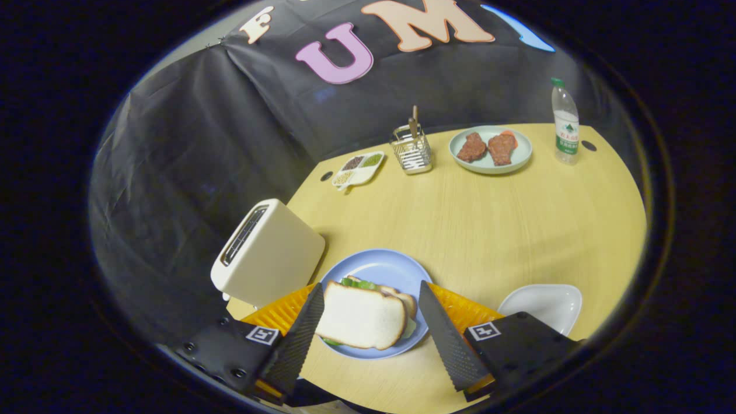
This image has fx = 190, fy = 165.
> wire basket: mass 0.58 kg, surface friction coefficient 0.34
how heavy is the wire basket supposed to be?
the wire basket's mass is given as 0.58 kg.
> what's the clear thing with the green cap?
it's a plastic bottle with a green and white label.
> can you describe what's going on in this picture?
a two-jawed gripper is positioned over a sandwich on a blue plate, on a light wooden table. around it are a white toaster, a plate of brownish-red pieces of food, a divided dish, a wire basket, a clear bottle and an empty white dish. behind the table there's a dark cloth with big colorful letters on it.
> Checking: how far is pixel (433,99) from my camera right now in inches? Just the number.
21.5
> Which is more close to camera, pixel (377,105) or the wooden table at (492,224)?
wooden table at (492,224)
> Compare the depth of pixel (389,257) and the orange mat at (463,309); which is closer to the camera?
orange mat at (463,309)
